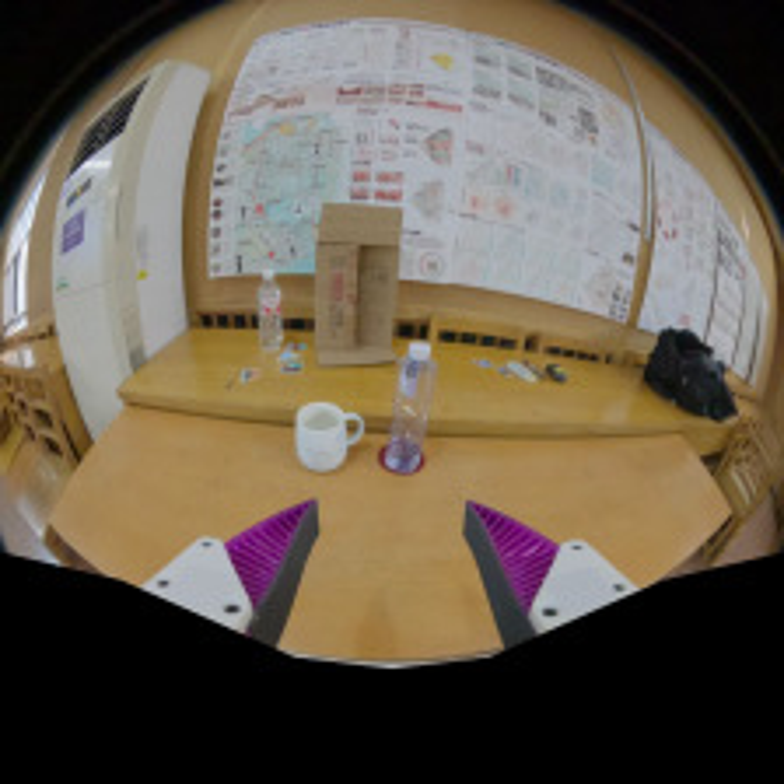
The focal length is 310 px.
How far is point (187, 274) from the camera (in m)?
0.888
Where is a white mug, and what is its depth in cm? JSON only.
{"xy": [313, 435], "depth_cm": 47.1}
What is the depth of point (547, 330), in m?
1.050
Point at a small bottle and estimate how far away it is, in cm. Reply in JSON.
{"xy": [418, 372], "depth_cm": 44.9}
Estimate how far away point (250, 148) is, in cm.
67.6
